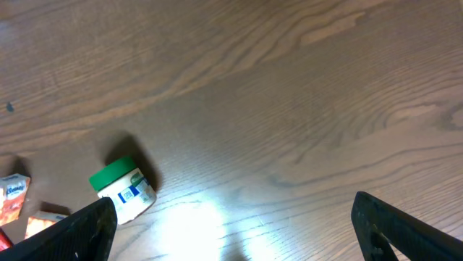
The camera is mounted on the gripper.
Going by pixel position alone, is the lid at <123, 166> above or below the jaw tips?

above

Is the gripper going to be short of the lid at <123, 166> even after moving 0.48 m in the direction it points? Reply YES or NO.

NO

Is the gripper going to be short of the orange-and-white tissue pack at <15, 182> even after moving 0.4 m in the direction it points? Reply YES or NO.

NO

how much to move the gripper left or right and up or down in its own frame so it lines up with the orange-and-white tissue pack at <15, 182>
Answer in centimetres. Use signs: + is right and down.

[-33.6, 15.5]

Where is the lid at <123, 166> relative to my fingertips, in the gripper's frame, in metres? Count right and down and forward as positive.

[-0.157, 0.120, 0.217]

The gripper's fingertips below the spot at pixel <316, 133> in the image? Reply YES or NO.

YES

